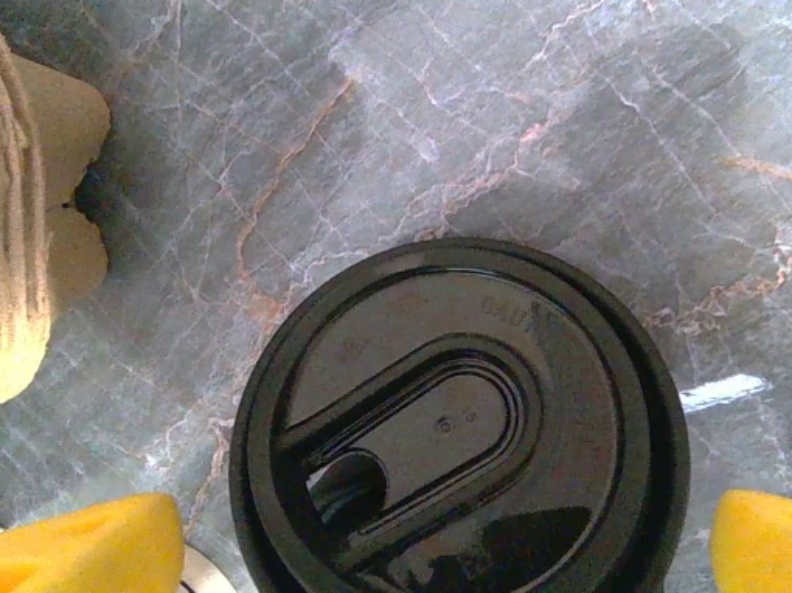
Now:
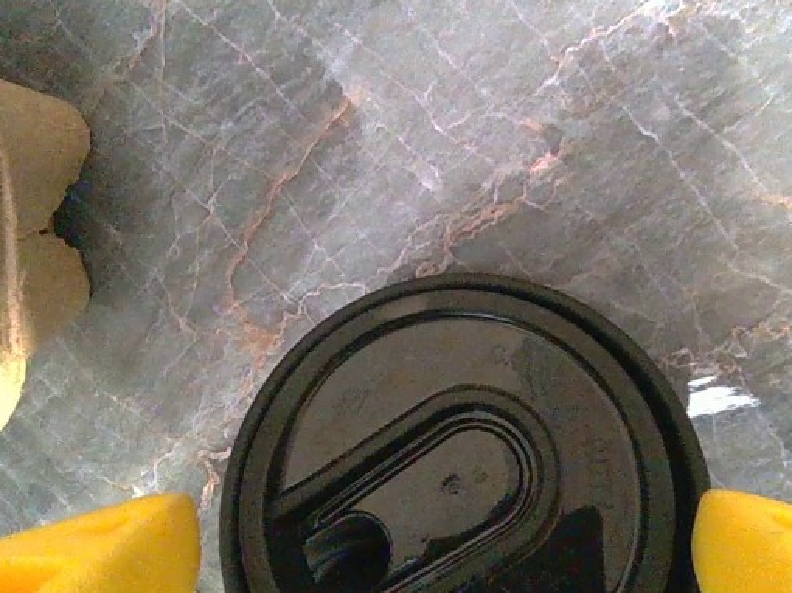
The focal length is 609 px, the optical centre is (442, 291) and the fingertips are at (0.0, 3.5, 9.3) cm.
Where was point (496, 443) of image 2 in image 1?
[486, 386]
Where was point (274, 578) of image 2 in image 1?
[279, 503]
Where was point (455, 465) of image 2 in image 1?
[447, 407]
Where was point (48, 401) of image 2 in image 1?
[67, 373]
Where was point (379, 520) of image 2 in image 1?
[377, 457]
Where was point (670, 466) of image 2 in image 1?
[646, 407]
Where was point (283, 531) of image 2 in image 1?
[288, 463]
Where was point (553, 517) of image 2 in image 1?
[536, 451]
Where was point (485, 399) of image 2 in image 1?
[476, 346]
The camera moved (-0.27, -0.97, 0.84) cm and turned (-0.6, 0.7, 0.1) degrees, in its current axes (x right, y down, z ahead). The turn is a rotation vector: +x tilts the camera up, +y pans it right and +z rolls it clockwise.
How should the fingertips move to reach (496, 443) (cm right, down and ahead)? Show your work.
Same point in image 1: (486, 386)
Lens distortion: small
With the camera's turn undone = (486, 386) rotated by (0.6, -0.7, -0.1) degrees = (479, 379)
Shift in y = 379 - 443 = -64 px
Pixels from centre = 379 - 291 = 88 px
Depth = (focal length * move down - pixels from centre * move ahead) / shift = (609 * (-0.97) - 88 * 0.84) / (-64) = (-590.73 - 73.92) / (-64) = -664.65 / (-64) = 10.4 cm
Right of the camera = (x - centre x) * depth / focal length = (496 - 442) * 10.4 / 609 = 0.9 cm
Down from the camera = (y - centre y) * depth / focal length = (443 - 291) * 10.4 / 609 = 2.6 cm
From the fingertips = (right, down, depth) - fingertips = (0.9, 2.6, 10.4) - (0.0, 3.5, 9.3) = (0.9, -0.9, 1.1) cm
Between the fingers? maybe
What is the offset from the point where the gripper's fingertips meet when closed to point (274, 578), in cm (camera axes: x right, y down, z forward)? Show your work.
Same point in image 1: (279, 503)
Lens distortion: small
With the camera's turn undone = (279, 503) rotated by (0.6, -0.7, -0.1) degrees = (272, 497)
Shift in y = 497 - 578 = -81 px
Pixels from centre = 497 - 291 = 206 px
Depth = (focal length * move down - pixels from centre * move ahead) / shift = (609 * (-0.97) - 206 * 0.84) / (-81) = (-590.73 - 173.04) / (-81) = -763.77 / (-81) = 9.4 cm
Right of the camera = (x - centre x) * depth / focal length = (274 - 442) * 9.4 / 609 = -2.6 cm
Down from the camera = (y - centre y) * depth / focal length = (578 - 291) * 9.4 / 609 = 4.4 cm
From the fingertips = (right, down, depth) - fingertips = (-2.6, 4.4, 9.4) - (0.0, 3.5, 9.3) = (-2.6, 0.9, 0.1) cm
Between the fingers? maybe
